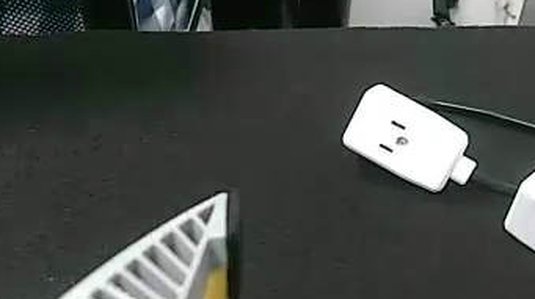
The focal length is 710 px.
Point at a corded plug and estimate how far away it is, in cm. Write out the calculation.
Position in the image: (403, 136)
Endpoints: (356, 111), (469, 173)
Span in pixels = sqrt((469 - 356)^2 + (173 - 111)^2) = 129 px
True span ≈ 5.1 cm
Distance = focal length * true span / span in pixels = 710 * 5.1 / 129 = 28.1 cm
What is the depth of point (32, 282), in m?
0.237
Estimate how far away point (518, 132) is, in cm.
30.9
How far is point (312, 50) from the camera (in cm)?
35.8
